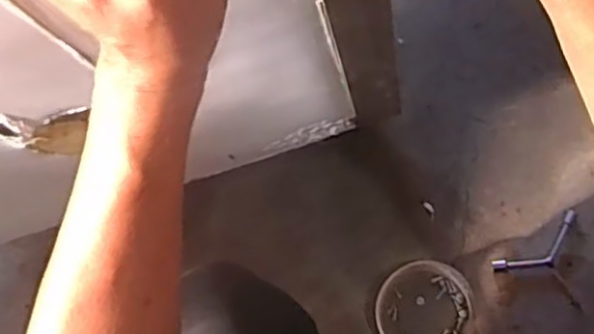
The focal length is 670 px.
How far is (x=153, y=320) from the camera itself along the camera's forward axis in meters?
0.410

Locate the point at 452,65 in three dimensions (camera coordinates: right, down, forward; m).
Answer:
(0.227, -0.149, 0.958)

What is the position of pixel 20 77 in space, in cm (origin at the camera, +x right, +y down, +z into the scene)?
(-19.5, -6.5, 52.2)

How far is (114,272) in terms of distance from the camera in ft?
1.306

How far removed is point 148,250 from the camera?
404mm

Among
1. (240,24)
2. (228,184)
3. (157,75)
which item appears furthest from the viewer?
(228,184)

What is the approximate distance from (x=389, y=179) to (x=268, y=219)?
0.173 meters

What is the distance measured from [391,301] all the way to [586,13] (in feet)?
2.081

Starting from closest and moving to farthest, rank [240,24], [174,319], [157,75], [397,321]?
[157,75], [174,319], [240,24], [397,321]

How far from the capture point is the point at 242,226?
93.6 cm

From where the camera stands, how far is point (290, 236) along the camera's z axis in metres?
0.928

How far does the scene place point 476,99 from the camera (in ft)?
3.134

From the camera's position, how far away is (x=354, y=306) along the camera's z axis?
0.901 m

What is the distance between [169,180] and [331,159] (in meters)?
0.538

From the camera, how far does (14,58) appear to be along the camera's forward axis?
0.496 m

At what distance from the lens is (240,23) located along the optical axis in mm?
512

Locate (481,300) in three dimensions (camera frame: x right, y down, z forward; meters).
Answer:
(0.238, 0.173, 0.851)

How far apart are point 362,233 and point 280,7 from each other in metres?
0.470

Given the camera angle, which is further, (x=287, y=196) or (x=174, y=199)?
(x=287, y=196)

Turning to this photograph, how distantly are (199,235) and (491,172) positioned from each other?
0.400 meters

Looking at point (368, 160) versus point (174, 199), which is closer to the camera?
point (174, 199)

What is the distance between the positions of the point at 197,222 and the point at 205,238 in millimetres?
25
